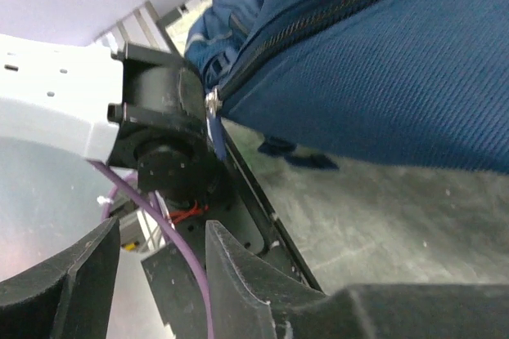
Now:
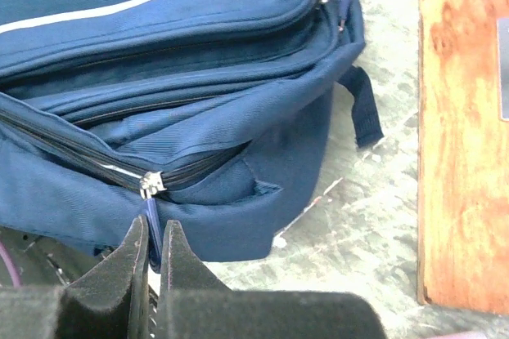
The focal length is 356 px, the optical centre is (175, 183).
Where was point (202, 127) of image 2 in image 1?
out of view
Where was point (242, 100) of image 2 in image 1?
out of view
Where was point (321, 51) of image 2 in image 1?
out of view
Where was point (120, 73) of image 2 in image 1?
out of view
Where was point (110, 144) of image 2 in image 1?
out of view
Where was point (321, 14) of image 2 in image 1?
out of view
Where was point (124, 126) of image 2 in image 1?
out of view
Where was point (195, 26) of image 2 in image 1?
out of view
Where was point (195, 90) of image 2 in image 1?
out of view
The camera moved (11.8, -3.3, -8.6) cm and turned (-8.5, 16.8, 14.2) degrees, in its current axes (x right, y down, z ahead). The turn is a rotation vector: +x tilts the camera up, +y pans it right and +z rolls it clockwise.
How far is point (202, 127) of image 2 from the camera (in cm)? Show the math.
Match in image 1: out of view, so can't triangulate
Depth by eye: about 16.1 cm
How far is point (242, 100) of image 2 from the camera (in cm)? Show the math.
Match in image 1: out of view, so can't triangulate
Depth by eye: about 16.7 cm
